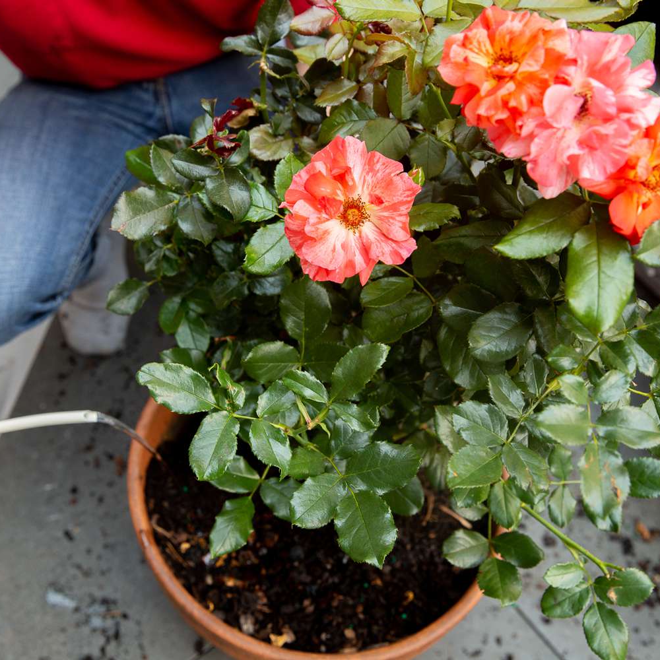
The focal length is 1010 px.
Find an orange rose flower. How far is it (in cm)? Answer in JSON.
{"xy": [503, 71], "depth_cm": 57.7}
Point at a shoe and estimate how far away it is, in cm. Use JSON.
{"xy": [93, 302], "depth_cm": 121.2}
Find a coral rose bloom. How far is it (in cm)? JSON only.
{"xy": [590, 112], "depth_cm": 57.1}
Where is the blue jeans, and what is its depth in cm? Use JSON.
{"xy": [49, 195], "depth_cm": 105.5}
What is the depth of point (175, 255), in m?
0.77
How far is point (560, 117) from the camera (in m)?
0.57
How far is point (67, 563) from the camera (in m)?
1.14
